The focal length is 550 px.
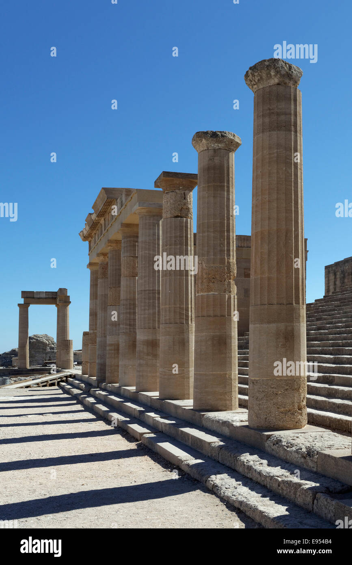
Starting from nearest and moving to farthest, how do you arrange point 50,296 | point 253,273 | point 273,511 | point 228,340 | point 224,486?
1. point 273,511
2. point 224,486
3. point 253,273
4. point 228,340
5. point 50,296

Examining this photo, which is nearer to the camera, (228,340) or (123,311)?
(228,340)

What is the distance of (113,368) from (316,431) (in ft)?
50.3

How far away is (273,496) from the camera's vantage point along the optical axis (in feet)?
21.8

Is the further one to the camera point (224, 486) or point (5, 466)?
point (5, 466)

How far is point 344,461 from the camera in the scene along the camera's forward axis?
6.04 meters

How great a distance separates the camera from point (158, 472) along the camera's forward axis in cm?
927

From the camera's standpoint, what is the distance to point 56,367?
45594 mm

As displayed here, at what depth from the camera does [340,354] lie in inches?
528

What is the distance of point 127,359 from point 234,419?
35.0 feet

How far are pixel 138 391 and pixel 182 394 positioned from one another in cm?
346

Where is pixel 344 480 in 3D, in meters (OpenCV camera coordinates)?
(1.86, 2.18, 6.02)

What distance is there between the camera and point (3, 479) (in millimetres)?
9219

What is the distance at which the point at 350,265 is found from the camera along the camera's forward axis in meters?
33.6

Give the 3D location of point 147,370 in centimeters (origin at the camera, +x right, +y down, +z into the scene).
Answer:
(-90, 283, 1761)

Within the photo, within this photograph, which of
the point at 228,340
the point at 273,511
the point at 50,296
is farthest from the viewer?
the point at 50,296

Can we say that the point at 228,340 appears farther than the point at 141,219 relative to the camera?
No

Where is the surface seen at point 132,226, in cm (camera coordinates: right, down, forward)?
(-169, -216, 2102)

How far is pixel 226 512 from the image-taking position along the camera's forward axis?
22.1 ft

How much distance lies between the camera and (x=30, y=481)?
8.93 m

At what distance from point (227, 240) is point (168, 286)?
10.4 ft

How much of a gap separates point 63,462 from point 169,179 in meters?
7.80
